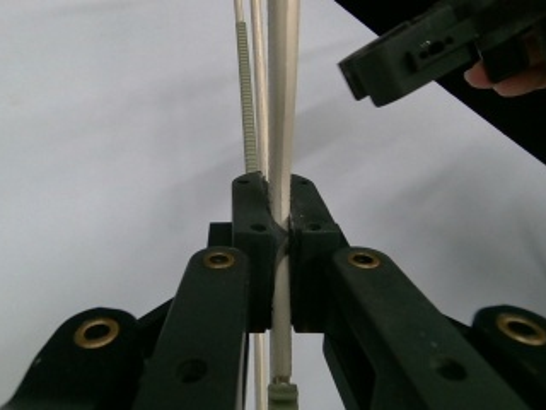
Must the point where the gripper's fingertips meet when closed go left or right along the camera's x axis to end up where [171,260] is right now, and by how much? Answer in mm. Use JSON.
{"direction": "left", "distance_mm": 55}

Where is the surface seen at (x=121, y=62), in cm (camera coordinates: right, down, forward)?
(-12.1, -11.4, 28.7)

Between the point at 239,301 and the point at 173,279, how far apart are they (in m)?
0.15

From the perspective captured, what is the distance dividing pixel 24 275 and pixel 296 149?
0.21 m

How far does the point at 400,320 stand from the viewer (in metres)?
0.06

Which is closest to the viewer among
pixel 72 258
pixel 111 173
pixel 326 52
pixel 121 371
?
pixel 121 371

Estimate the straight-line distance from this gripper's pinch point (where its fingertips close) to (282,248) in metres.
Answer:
0.02

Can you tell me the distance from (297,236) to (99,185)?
0.18 m

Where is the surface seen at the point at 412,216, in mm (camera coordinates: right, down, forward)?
(112, 9, 309)

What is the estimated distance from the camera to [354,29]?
464 mm

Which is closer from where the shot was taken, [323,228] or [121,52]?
[323,228]

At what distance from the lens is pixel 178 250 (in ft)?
0.71

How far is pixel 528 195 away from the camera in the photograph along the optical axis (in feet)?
1.29

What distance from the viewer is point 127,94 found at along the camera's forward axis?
10.61 inches

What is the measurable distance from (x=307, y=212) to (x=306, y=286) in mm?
18

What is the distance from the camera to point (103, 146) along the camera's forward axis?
236 millimetres

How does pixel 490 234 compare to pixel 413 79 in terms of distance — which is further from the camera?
pixel 490 234

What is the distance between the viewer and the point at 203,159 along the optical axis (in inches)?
10.30

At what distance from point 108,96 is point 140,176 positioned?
76 millimetres

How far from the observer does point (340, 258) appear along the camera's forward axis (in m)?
0.08

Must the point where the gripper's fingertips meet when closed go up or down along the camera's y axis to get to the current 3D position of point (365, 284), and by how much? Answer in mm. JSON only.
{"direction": "down", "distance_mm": 20}

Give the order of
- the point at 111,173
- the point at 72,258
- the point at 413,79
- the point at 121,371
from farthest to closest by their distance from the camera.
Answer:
the point at 111,173
the point at 72,258
the point at 413,79
the point at 121,371

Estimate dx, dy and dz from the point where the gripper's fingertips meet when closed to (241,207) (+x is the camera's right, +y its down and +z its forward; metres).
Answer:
(-0.005, 0.005, -0.013)

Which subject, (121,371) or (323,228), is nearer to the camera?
(121,371)

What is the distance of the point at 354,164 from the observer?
1.047 ft

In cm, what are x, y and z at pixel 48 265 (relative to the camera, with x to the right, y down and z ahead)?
(-11.7, 3.1, 18.3)

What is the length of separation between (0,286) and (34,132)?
10.3cm
